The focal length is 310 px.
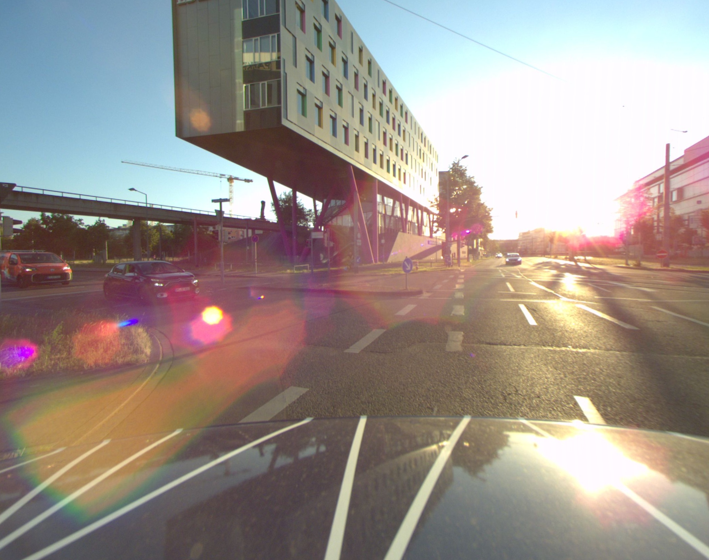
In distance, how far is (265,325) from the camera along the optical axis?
7.69 m

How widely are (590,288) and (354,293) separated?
9273 mm

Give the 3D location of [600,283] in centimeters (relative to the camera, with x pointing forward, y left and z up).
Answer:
(1336, -1101, -12)

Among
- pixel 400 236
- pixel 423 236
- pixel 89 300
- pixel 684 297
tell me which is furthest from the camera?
pixel 423 236

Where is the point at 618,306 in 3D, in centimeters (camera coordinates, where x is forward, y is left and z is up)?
(840, -742, -74)

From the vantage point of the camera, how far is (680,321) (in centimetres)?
659

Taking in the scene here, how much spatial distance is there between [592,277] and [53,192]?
43.0 m

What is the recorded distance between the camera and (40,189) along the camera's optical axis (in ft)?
91.6

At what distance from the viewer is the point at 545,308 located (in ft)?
28.3

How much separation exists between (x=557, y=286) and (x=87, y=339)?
1534cm

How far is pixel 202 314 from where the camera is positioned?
30.6 ft

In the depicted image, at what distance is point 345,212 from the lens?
51320 mm

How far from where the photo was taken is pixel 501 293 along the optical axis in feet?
38.4

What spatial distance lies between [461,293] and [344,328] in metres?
6.51

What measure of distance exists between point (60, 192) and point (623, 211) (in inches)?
1940

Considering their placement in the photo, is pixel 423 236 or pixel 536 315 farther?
pixel 423 236

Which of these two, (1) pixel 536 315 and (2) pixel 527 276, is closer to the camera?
(1) pixel 536 315

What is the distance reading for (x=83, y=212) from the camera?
30956mm

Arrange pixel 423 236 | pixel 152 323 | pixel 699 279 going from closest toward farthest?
1. pixel 152 323
2. pixel 699 279
3. pixel 423 236

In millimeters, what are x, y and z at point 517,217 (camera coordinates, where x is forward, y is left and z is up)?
(30198, -16601, 6310)

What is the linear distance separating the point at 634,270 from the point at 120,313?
1134 inches

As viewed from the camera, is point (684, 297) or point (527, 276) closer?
point (684, 297)

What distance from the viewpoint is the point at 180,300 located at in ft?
34.6
